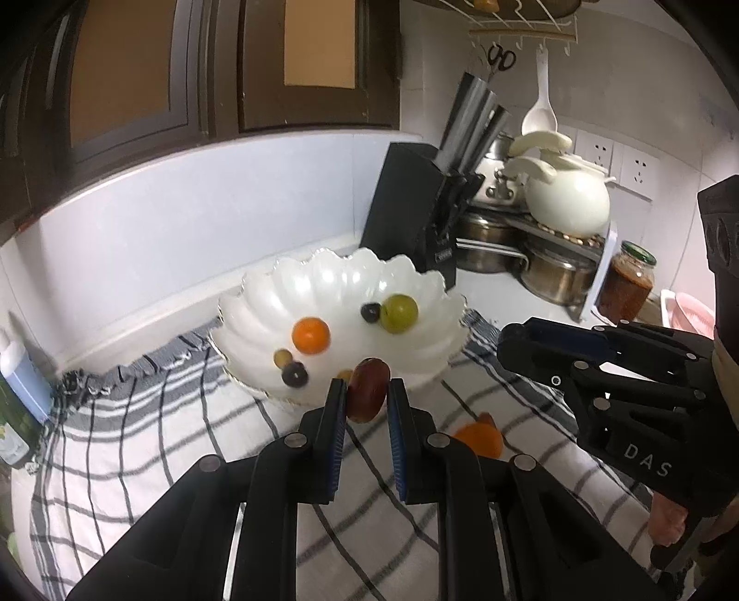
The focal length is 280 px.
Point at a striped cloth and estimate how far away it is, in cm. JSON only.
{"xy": [360, 539], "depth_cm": 16.8}
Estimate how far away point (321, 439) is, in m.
0.08
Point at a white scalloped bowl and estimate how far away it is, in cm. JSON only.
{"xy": [329, 286], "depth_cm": 41.4}
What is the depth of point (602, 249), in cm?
33.6
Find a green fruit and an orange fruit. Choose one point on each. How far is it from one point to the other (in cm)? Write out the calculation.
Green fruit: pixel (398, 311), depth ≈ 33.8 cm
Orange fruit: pixel (311, 336), depth ≈ 31.3 cm
Difference across the image ≈ 10.3 cm
Depth difference = 33.8 − 31.3 = 2.5 cm
Total distance = √(difference across the image² + depth difference²) = √(10.3² + 2.5²) = 10.6 cm
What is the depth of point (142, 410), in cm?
24.7
